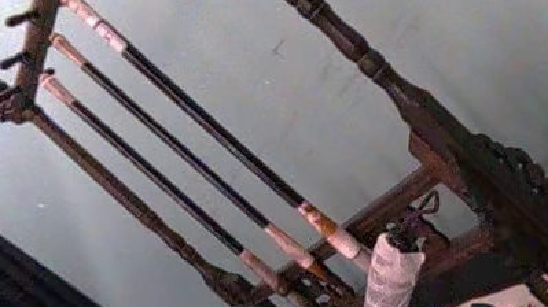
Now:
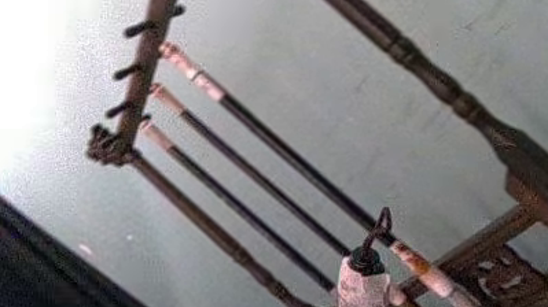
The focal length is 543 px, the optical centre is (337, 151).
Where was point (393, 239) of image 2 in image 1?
[301, 200]
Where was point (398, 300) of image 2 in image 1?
[307, 263]
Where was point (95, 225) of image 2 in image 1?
[2, 191]
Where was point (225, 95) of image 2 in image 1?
[128, 47]
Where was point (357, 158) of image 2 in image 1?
[275, 123]
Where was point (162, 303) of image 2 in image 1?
[77, 274]
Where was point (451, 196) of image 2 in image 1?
[367, 163]
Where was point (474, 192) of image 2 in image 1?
[389, 159]
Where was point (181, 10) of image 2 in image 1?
out of view
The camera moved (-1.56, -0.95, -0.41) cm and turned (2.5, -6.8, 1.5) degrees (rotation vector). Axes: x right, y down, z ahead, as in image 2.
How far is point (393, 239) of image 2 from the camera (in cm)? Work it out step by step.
Same point in image 1: (301, 200)
Lens distortion: small
Without the rotation = (301, 200) rotated by (-2.5, 6.8, -1.5) degrees = (367, 224)
Disparity in x = 367 - 393 = -26 px
Pixels from centre = 367 - 337 = 30 px
Depth = (focal length * move right - pixels from centre * move ahead) / disparity = (543 * (-1.56) - 30 * (-0.41)) / (-26) = (-847.08 - (-12.3)) / (-26) = -834.78 / (-26) = 32.1 cm
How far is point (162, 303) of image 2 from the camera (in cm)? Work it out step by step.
Same point in image 1: (77, 274)
Lens distortion: small
Without the rotation = (77, 274) rotated by (-2.5, 6.8, -1.5) degrees = (153, 298)
Disparity in x = 153 - 162 = -9 px, too small to triangulate
Depth ~ 96.8 cm
